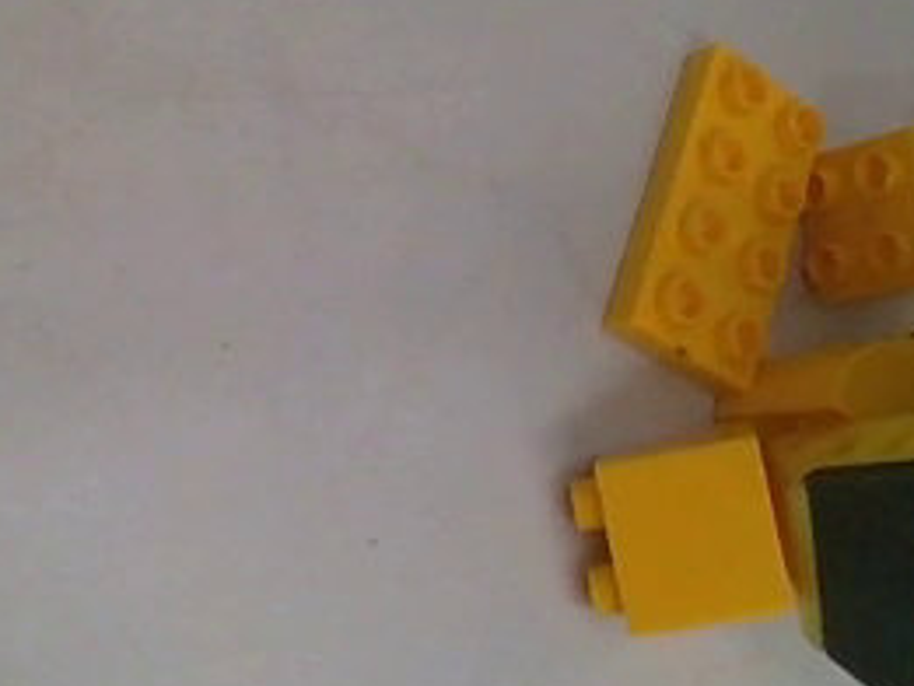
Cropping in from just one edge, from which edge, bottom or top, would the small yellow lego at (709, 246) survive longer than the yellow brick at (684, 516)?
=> bottom
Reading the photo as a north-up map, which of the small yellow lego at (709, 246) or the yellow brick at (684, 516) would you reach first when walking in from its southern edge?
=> the yellow brick
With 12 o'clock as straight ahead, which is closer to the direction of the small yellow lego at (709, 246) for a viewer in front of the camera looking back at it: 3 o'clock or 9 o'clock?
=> 9 o'clock
